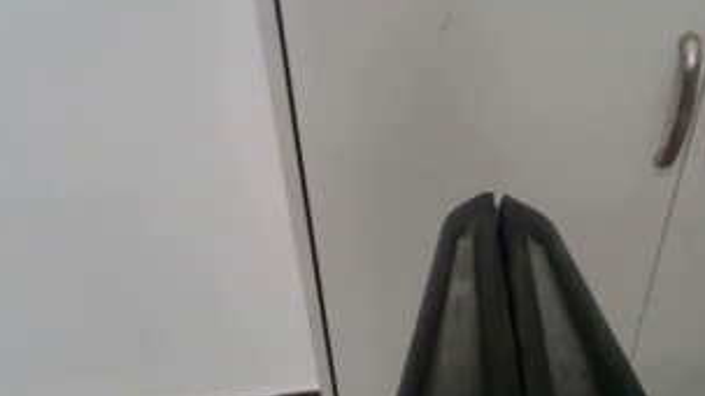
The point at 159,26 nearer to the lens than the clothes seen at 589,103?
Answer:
Not visible.
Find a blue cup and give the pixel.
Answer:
Not in this picture.
